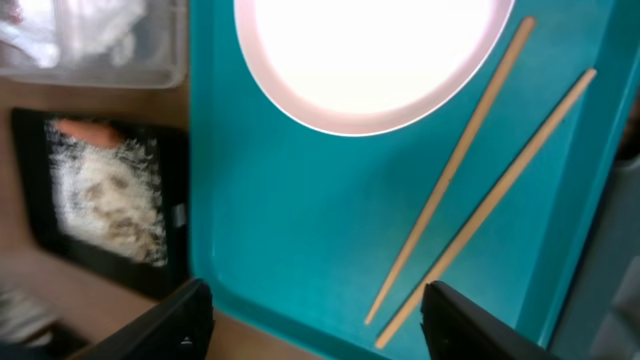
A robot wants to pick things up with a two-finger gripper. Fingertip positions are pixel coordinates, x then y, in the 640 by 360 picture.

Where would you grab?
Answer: [[86, 111], [92, 148]]

